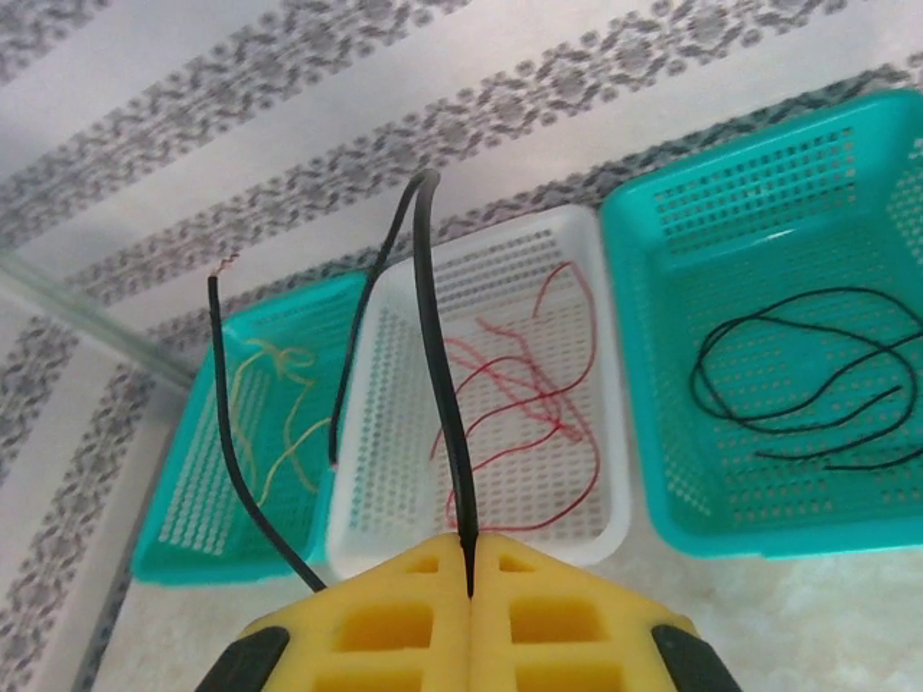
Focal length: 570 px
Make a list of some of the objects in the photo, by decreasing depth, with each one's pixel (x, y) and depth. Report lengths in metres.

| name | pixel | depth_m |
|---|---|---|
| yellow wire | [287, 358] | 0.788 |
| teal plastic basket | [196, 529] | 0.661 |
| white plastic basket | [542, 277] | 0.625 |
| teal plastic basket | [827, 198] | 0.520 |
| black wire | [701, 388] | 0.508 |

